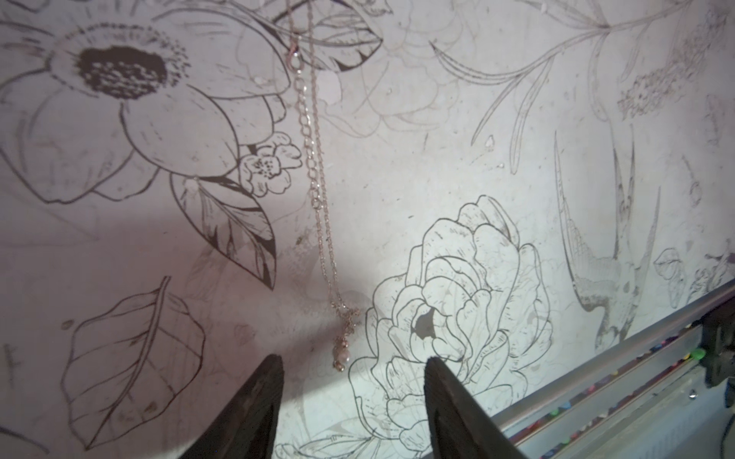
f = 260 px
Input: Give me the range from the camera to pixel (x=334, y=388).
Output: approximately 12 centimeters
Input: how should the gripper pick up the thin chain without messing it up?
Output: pinch it gently and lift slowly so the delicate links don't snag or tangle.
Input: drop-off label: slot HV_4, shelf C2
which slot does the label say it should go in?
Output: it should go in slot HV_4.
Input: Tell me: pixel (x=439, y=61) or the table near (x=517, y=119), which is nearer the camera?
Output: pixel (x=439, y=61)
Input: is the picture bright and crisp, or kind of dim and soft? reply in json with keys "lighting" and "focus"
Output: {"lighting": "dim", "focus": "soft"}
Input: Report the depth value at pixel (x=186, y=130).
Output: approximately 9 centimeters
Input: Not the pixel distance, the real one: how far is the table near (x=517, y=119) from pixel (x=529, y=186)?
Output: approximately 4 centimeters
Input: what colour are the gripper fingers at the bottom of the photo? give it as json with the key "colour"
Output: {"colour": "black"}
